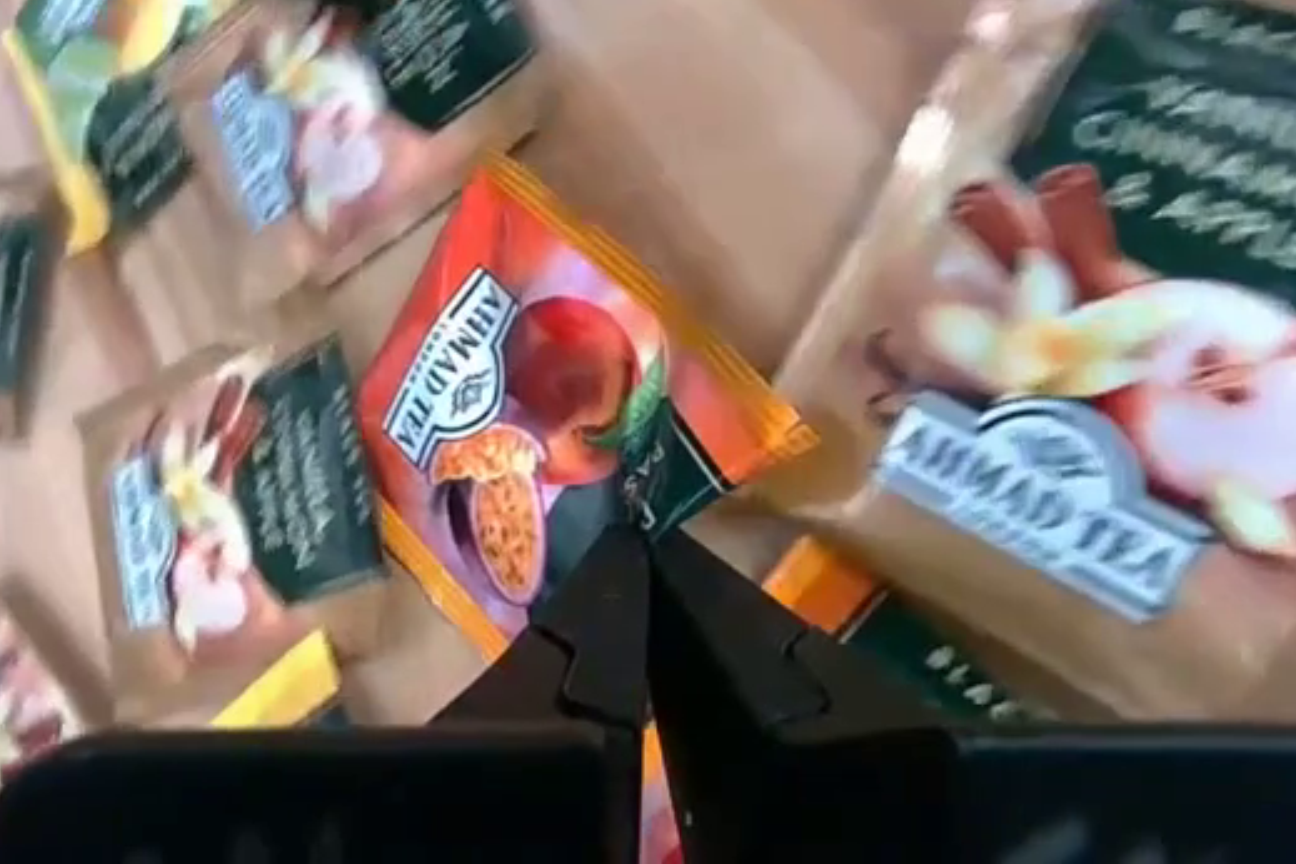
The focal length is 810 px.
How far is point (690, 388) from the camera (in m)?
0.109
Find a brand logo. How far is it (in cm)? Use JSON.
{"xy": [1025, 473], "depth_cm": 9.4}
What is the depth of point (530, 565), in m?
0.121
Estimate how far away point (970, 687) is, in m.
0.095
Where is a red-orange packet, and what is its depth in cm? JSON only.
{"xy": [565, 413], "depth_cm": 12.0}
